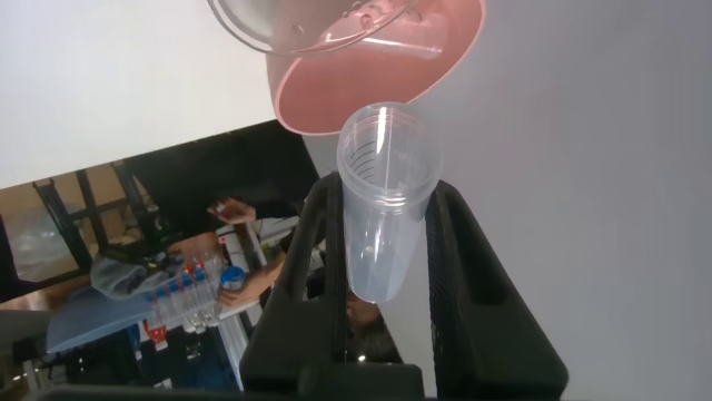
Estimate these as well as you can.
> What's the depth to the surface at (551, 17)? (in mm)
265 millimeters
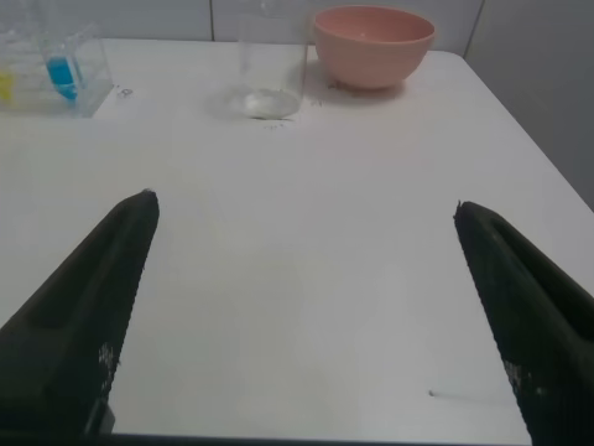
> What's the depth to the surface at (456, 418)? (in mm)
217 millimeters
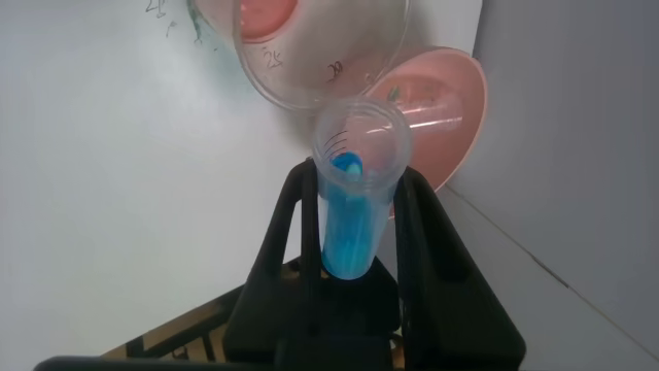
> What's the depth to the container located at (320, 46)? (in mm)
252 millimeters
